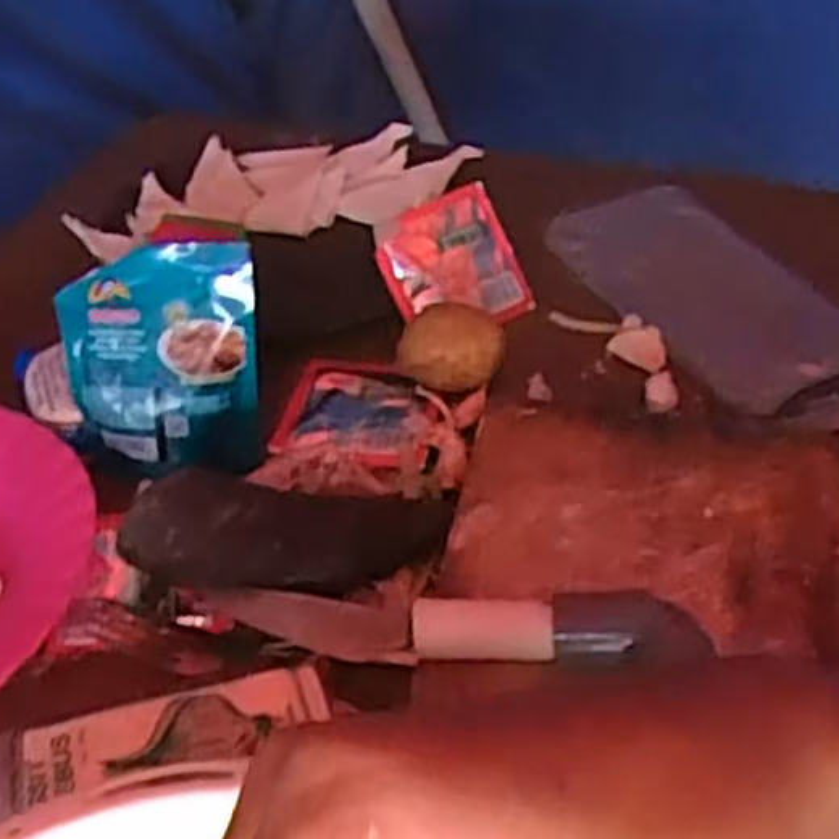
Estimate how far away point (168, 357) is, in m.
0.51
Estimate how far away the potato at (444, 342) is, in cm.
59.0
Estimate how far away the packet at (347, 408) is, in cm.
58.4
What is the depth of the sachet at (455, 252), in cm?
63.2
